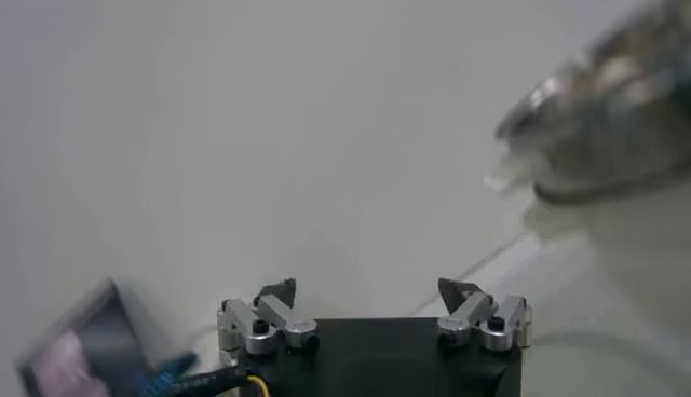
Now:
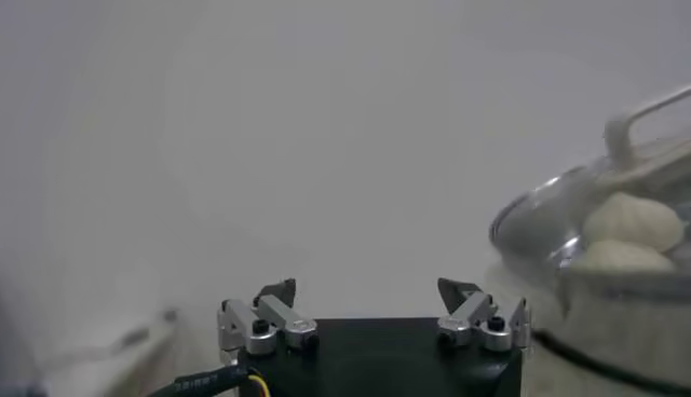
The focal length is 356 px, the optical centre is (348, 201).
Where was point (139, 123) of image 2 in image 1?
[202, 125]
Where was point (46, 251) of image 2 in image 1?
[159, 245]
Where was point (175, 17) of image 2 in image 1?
[209, 30]
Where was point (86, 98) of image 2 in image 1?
[159, 116]
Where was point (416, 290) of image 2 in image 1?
[465, 213]
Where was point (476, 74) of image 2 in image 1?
[477, 0]
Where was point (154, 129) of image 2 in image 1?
[214, 127]
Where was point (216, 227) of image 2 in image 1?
[281, 195]
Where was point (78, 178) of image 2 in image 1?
[167, 181]
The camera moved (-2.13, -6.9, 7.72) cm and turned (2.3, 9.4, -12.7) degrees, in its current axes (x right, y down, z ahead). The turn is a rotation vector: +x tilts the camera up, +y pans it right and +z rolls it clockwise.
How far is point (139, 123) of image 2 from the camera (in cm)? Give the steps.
Same point in image 1: (202, 125)
Lens distortion: small
With the camera's turn undone = (202, 125) rotated by (-2.3, -9.4, 12.7) degrees = (152, 95)
Disparity in y = 95 - 123 = -28 px
Pixels from centre = 95 - 201 = -106 px
Depth = (focal length · move down - pixels from centre · move ahead) / disparity = (356 · (-6.9) - (-106) · 7.72) / (-28) = (-2456.4 - (-818.32)) / (-28) = -1638.08 / (-28) = 58.5 cm
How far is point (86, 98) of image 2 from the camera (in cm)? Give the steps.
Same point in image 1: (159, 116)
Lens distortion: small
With the camera's turn undone = (159, 116) rotated by (-2.3, -9.4, 12.7) degrees = (105, 73)
Disparity in y = 73 - 98 = -25 px
Pixels from centre = 73 - 201 = -128 px
Depth = (focal length · move down - pixels from centre · move ahead) / disparity = (356 · (-6.9) - (-128) · 7.72) / (-25) = (-2456.4 - (-988.16)) / (-25) = -1468.24 / (-25) = 58.7 cm
